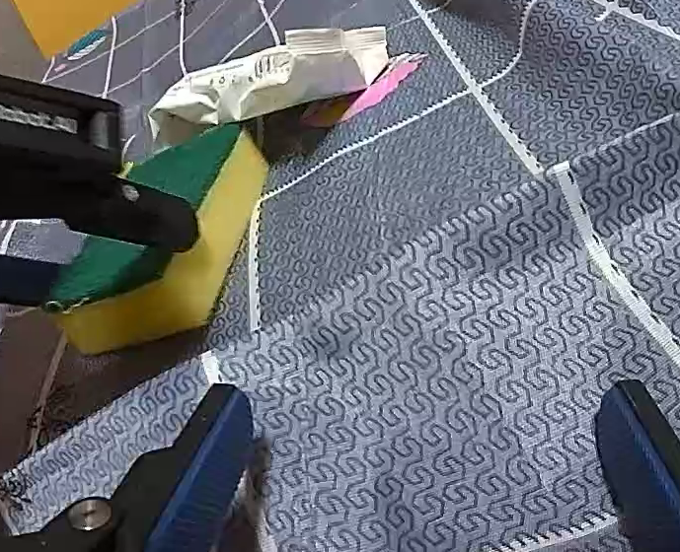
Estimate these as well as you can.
Q1. Estimate the distance from the camera to the surface at x=531, y=218. No need to be exact. Don't use digits.
A1. Fifteen centimetres

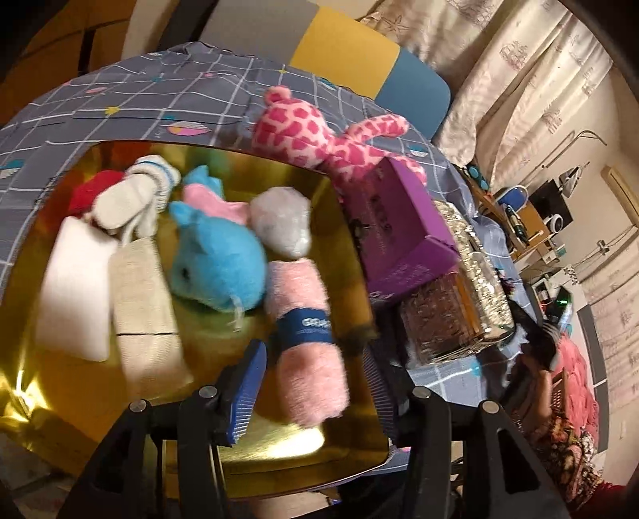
Q2. Estimate the distance from the camera to the surface at x=141, y=171. No need to be exact. Don't use digits.
A2. Sixteen centimetres

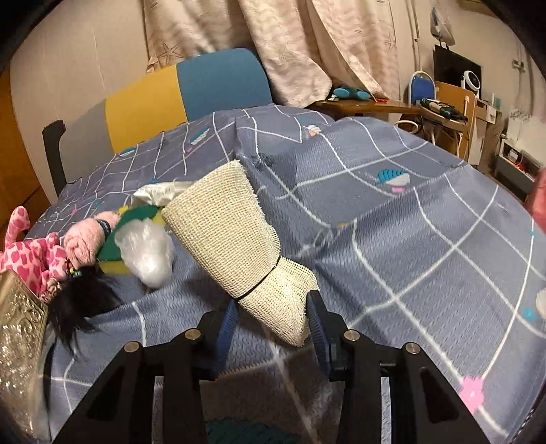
Q3. Estimate the distance from the camera to the surface at x=342, y=356. No need to be exact. Don't use digits.
A3. Seven centimetres

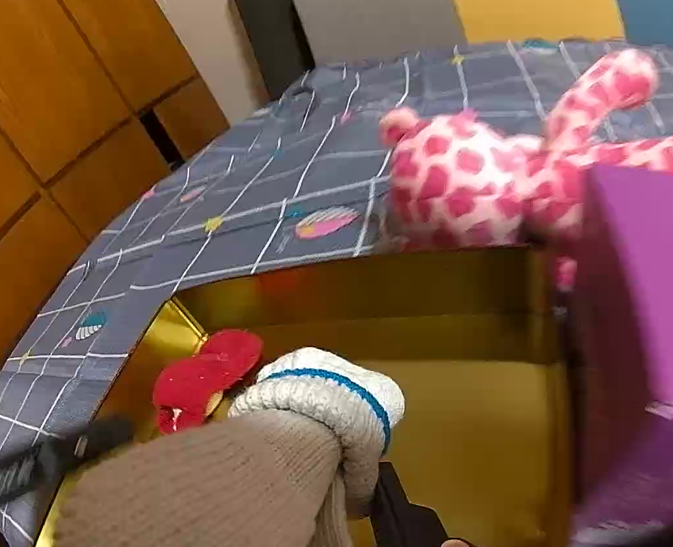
Q4. Estimate the distance from the camera to the surface at x=629, y=490. No need to be exact. Don't use digits.
A4. Seven centimetres

